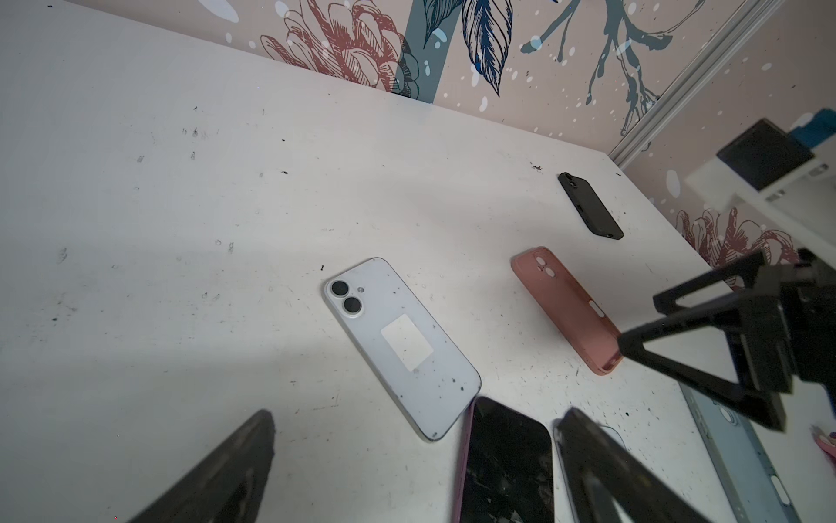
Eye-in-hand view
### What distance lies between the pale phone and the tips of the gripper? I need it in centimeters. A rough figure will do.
roughly 15 centimetres

